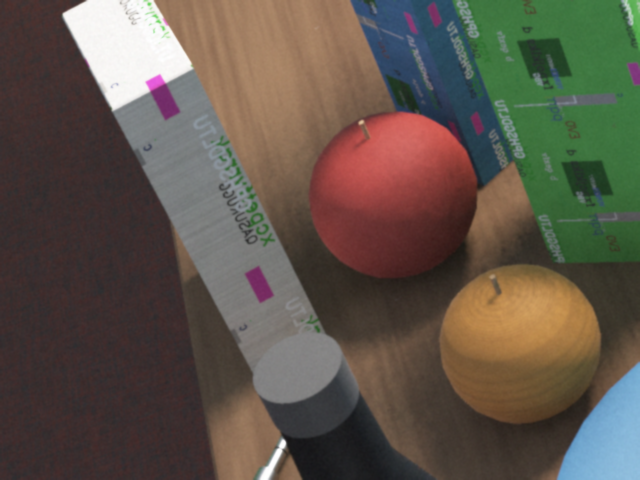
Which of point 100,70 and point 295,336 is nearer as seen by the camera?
point 295,336

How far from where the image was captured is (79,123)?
265.3 cm

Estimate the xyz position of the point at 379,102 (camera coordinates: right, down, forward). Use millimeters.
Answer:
(32, -74, 1148)

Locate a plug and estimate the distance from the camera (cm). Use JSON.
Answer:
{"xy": [273, 462], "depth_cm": 96.9}

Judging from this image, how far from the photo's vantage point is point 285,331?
3.344ft

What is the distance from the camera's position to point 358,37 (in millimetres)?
1198

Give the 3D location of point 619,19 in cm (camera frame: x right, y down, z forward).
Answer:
(12.5, -9.2, 88.8)

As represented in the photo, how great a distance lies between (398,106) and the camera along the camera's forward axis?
1.081 m

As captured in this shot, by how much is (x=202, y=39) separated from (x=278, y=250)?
291 mm

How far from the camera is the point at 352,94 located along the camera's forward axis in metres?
1.161

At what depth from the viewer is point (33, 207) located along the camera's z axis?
2.559 metres

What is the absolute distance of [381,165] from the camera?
0.992m

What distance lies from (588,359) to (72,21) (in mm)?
283

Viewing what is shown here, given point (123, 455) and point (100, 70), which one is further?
point (123, 455)

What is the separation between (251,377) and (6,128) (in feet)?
5.662

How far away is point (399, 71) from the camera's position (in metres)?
1.052

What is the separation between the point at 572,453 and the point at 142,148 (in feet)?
0.750
